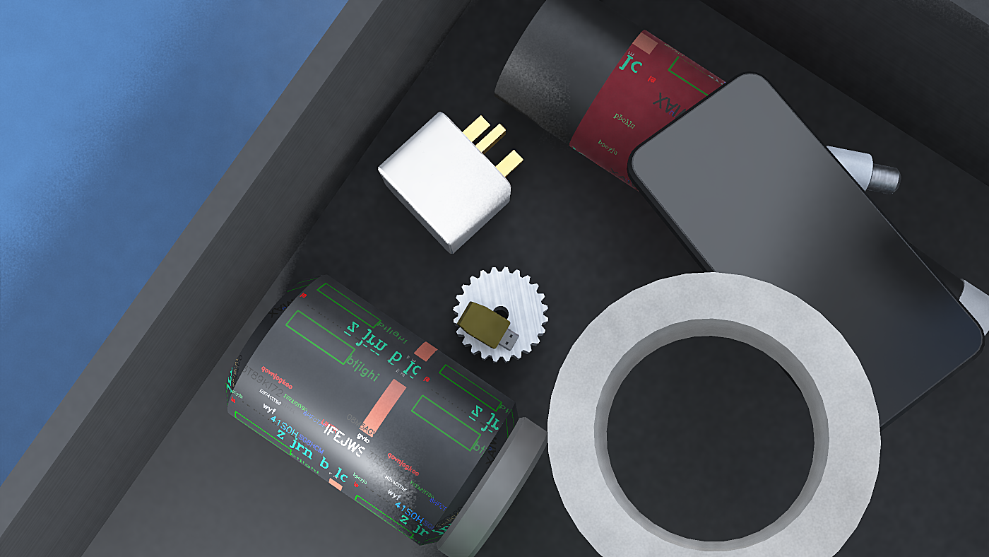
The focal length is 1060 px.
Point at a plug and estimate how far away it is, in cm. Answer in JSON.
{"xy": [451, 178], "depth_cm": 45.1}
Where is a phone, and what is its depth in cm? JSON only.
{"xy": [804, 235], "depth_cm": 40.6}
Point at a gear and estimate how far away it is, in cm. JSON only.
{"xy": [508, 300], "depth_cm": 46.8}
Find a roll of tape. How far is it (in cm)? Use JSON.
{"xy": [754, 324], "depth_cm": 35.2}
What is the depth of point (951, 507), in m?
0.480
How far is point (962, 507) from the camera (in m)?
0.480
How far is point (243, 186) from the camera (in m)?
0.376
